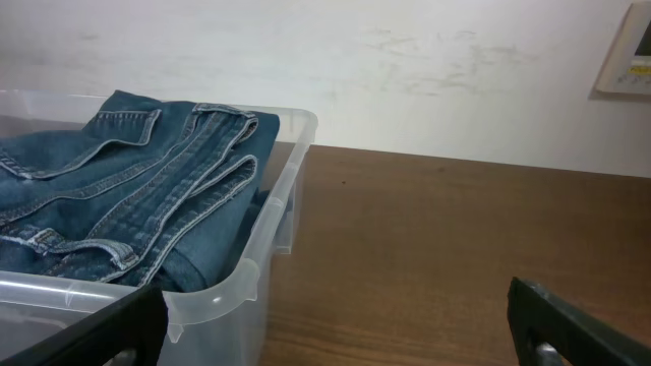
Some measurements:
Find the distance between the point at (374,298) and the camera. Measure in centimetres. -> Around 31.2 centimetres.
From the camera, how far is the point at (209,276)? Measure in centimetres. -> That's 21.5 centimetres.
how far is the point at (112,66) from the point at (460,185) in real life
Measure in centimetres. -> The distance is about 65.9 centimetres.
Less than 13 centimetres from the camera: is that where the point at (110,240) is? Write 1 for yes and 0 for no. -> 0
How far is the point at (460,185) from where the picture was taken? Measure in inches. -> I'd estimate 20.2 inches.
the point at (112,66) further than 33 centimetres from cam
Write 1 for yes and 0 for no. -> 1
